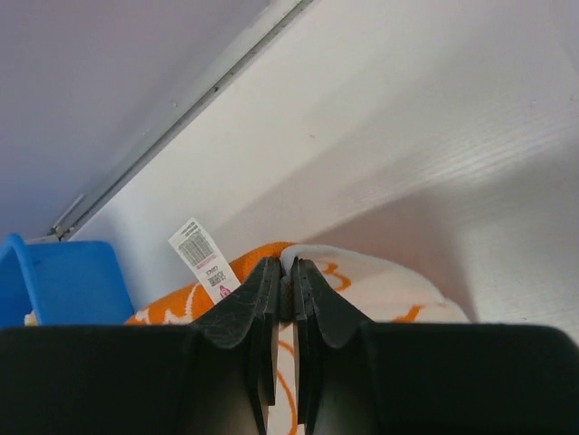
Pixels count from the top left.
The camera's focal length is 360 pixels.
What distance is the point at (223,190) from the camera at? 15.1 in
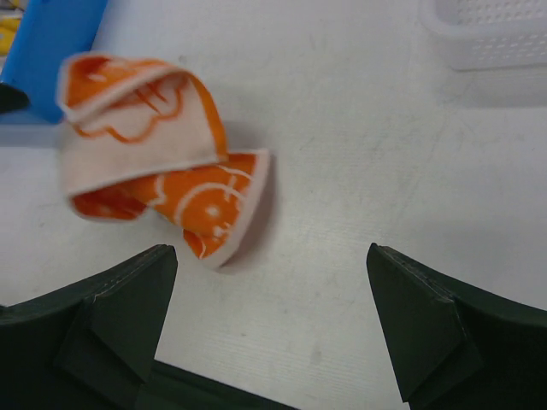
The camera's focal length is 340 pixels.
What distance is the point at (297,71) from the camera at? 17.5 in
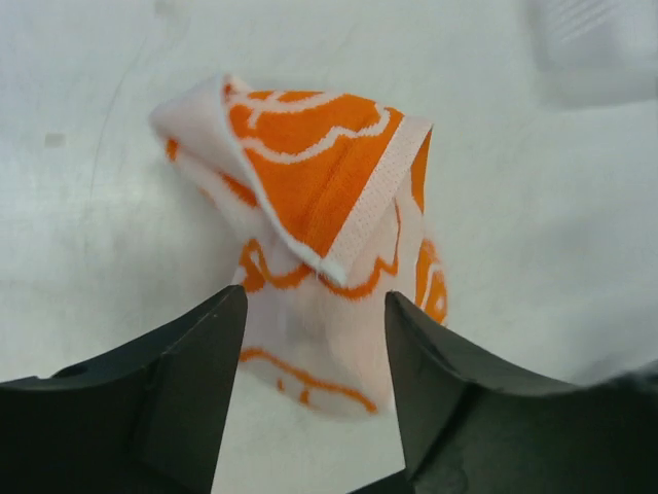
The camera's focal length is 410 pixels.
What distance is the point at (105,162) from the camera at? 11.8 in
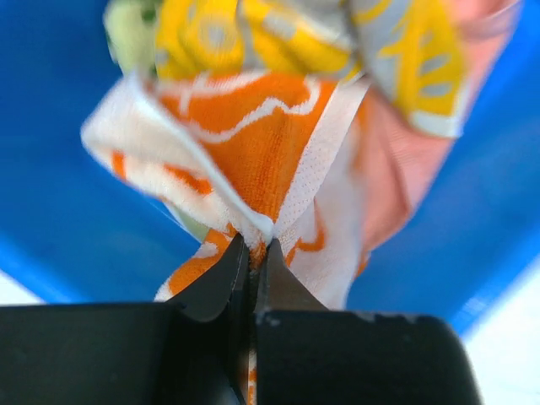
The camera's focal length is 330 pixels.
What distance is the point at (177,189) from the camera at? 6.8 in
